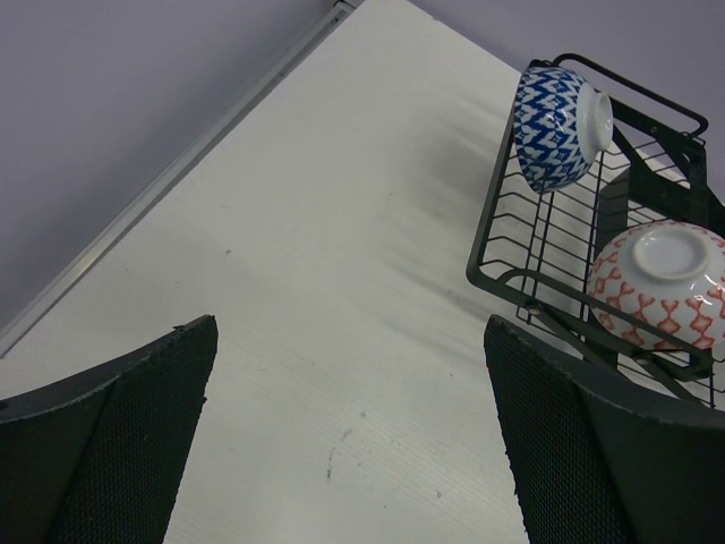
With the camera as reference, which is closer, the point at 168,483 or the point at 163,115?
the point at 168,483

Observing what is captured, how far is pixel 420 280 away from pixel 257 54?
0.344 m

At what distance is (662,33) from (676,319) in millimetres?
393

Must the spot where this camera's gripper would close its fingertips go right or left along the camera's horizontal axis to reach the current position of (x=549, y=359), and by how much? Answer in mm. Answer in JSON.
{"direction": "right", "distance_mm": 51}

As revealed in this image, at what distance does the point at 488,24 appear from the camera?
60.2 cm

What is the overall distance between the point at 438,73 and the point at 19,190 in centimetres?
48.2

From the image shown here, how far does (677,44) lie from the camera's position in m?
0.521

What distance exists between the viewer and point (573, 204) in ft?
1.801

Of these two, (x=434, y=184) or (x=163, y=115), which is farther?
(x=434, y=184)

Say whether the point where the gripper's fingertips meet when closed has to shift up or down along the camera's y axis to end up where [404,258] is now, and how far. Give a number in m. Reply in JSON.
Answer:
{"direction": "up", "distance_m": 0.042}

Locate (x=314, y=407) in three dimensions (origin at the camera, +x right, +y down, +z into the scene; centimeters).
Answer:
(-4.8, 11.4, 38.1)

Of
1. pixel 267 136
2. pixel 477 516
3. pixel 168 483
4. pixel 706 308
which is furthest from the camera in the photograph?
pixel 267 136

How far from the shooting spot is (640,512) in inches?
2.62

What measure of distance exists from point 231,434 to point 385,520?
14.4 centimetres

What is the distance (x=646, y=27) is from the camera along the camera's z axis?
0.522 metres

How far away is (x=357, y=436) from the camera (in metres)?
0.380

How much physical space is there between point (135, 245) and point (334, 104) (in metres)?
0.272

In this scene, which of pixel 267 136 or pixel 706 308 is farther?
pixel 267 136

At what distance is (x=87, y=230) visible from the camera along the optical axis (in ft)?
1.389

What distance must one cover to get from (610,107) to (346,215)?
26.2cm

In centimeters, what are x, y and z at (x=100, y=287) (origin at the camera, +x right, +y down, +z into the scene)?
(-23.3, 1.0, 37.8)

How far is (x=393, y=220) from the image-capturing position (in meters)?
0.474

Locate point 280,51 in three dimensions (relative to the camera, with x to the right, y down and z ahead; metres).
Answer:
(-0.114, -0.286, 0.560)

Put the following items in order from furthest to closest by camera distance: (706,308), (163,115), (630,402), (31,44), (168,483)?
1. (163,115)
2. (706,308)
3. (31,44)
4. (168,483)
5. (630,402)

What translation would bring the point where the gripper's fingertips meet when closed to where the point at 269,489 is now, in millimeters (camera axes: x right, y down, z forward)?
(-72, 145, 200)

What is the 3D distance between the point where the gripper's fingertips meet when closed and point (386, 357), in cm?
27.1

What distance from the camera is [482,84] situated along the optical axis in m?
0.594
